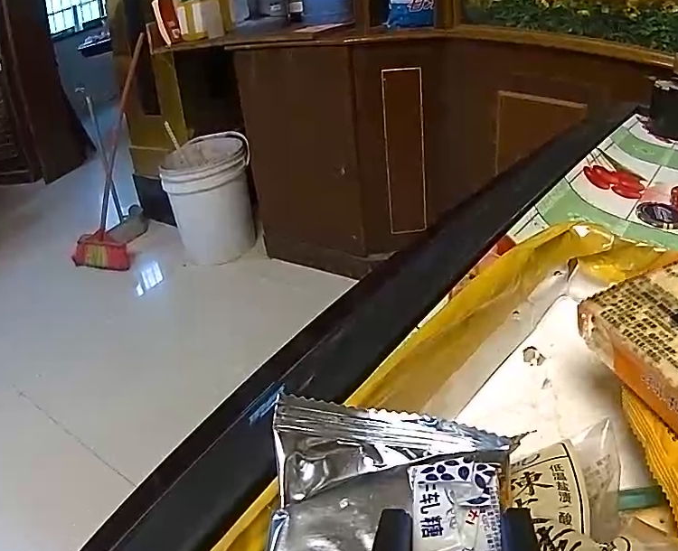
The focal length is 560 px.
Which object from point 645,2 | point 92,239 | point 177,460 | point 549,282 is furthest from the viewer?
point 92,239

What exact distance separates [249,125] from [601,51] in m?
1.004

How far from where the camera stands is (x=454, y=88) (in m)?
1.359

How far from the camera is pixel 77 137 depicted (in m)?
3.369

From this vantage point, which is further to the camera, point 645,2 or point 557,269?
point 645,2

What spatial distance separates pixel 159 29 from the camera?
1707 mm

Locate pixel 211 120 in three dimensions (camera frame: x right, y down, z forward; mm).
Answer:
(-485, -579, 1983)

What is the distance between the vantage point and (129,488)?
45.23 inches

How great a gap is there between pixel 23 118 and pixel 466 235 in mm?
3643

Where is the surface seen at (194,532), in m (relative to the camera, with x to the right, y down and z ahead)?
(-0.055, 0.088, 0.180)

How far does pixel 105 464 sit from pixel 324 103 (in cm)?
105.3

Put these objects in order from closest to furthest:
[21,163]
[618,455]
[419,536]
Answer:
1. [419,536]
2. [618,455]
3. [21,163]

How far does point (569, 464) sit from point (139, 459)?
4.142 ft

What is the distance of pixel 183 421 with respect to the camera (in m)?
1.304

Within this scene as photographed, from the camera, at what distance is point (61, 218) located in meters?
2.654

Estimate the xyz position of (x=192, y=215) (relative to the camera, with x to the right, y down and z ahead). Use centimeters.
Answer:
(-49.4, -21.1, 182.4)

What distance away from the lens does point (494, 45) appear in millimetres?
1235

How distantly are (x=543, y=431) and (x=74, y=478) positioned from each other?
4.286 feet

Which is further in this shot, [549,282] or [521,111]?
[521,111]

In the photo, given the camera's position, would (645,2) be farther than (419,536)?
Yes

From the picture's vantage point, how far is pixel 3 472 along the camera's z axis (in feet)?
4.063

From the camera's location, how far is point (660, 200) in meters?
0.367

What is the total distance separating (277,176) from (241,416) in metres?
1.500
